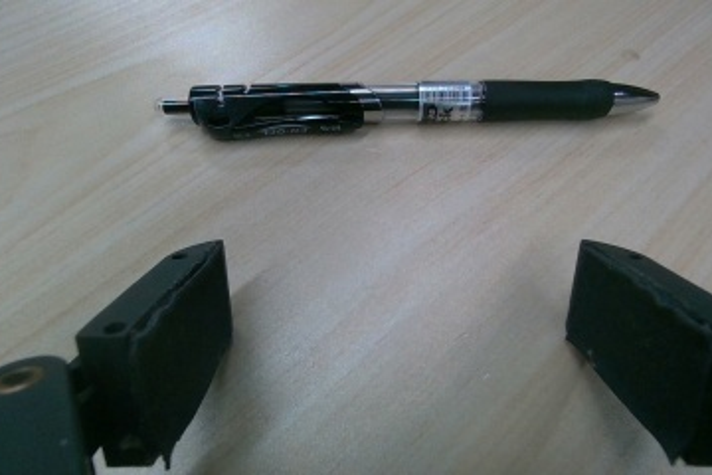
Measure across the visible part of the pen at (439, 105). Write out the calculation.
True span ≈ 14.9 cm
Edge pixels: (165, 114), (657, 98)
Apparent span = √((657 - 165)² + (114 - 98)²) = 492 px
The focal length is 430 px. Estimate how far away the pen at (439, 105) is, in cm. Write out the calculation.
Depth = focal length · true span / apparent span = 430 · 14.9 / 492 = 13.0 cm
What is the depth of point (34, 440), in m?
0.047
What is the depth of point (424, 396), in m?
0.095
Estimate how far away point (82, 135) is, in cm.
13.1
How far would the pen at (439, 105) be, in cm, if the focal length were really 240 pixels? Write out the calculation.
Depth = focal length · true span / apparent span = 240 · 14.9 / 492 = 7.3 cm
